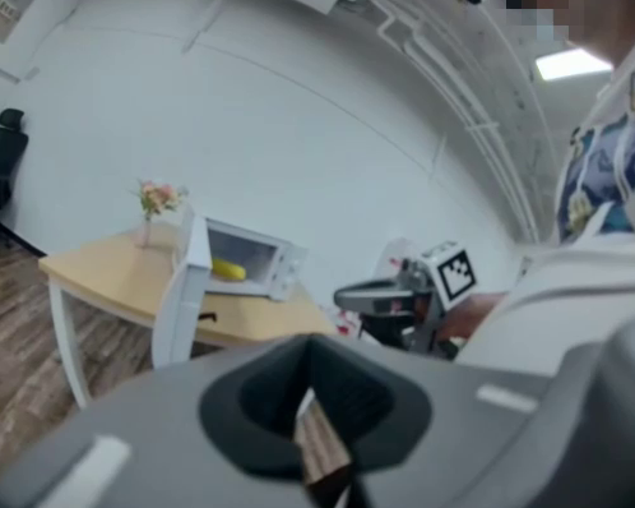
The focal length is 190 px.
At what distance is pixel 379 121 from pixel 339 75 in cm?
57.0

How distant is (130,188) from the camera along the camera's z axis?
3.255 ft

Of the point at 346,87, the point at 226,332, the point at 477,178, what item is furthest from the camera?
the point at 477,178

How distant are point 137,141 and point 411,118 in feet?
8.398

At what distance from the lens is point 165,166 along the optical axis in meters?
1.056

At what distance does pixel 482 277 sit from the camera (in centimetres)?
308.3

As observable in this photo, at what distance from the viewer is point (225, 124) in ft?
3.714

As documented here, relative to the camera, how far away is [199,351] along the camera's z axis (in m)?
1.155

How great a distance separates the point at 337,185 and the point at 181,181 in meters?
1.225

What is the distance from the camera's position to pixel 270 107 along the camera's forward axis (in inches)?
47.86

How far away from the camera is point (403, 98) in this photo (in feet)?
5.298

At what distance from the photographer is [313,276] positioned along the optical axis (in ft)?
5.571

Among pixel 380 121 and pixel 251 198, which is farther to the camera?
pixel 380 121

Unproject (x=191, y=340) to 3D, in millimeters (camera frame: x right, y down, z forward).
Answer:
(-175, 125, 230)

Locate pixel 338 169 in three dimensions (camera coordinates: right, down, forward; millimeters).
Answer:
(185, -719, 1538)

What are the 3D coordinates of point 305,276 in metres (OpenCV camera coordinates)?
(-0.104, 0.196, 1.669)

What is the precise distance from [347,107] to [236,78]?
3.170 feet

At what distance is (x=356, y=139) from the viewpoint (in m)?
1.535

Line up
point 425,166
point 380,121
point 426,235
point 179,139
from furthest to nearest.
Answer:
1. point 426,235
2. point 425,166
3. point 380,121
4. point 179,139

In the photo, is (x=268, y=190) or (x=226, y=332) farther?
(x=268, y=190)

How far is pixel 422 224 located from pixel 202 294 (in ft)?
7.655

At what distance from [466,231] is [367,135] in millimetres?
2123

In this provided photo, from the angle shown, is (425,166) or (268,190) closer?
(268,190)
